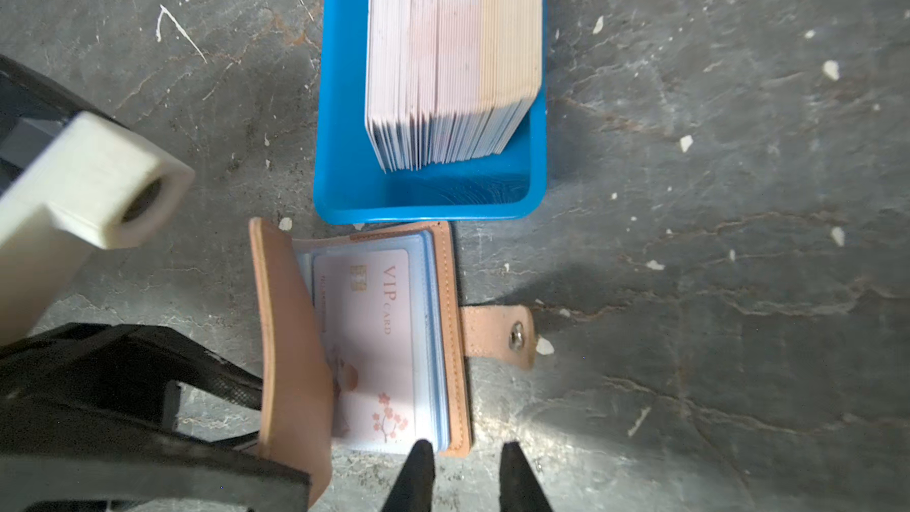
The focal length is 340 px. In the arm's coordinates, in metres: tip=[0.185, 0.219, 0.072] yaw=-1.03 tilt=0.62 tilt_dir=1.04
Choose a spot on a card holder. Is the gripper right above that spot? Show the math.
Card holder: at (493, 332)
Where the gripper would land: (518, 392)
Offset right in the image ≈ -0.012 m
Offset up in the image ≈ 0.025 m
Image right, in the arm's axes = (cos(yaw), sin(yaw)) = (cos(-1.03), sin(-1.03)) = (0.515, -0.857)
Image up, in the arm's axes = (-sin(yaw), cos(yaw)) = (0.857, 0.515)
Move = offset right * image right + offset up * image up = -0.012 * (0.515, -0.857) + 0.025 * (0.857, 0.515) = (0.015, 0.023) m
Goal = tip + move = (0.185, 0.219) + (0.015, 0.023) = (0.200, 0.242) m
Distance to move = sqrt(0.015^2 + 0.023^2) = 0.027 m
Lined up (within 0.02 m)? 0.027 >= 0.02, so no
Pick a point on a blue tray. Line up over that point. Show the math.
Blue tray: at (496, 186)
Where the gripper would land: (518, 392)
Offset right in the image ≈ -0.010 m
Offset up in the image ≈ 0.089 m
Image right, in the arm's axes = (cos(yaw), sin(yaw)) = (cos(-1.03), sin(-1.03)) = (0.515, -0.857)
Image up, in the arm's axes = (-sin(yaw), cos(yaw)) = (0.857, 0.515)
Move = offset right * image right + offset up * image up = -0.010 * (0.515, -0.857) + 0.089 * (0.857, 0.515) = (0.071, 0.054) m
Goal = tip + move = (0.185, 0.219) + (0.071, 0.054) = (0.256, 0.273) m
Distance to move = sqrt(0.071^2 + 0.054^2) = 0.089 m
Already lined up (within 0.02 m)? 0.089 >= 0.02, so no
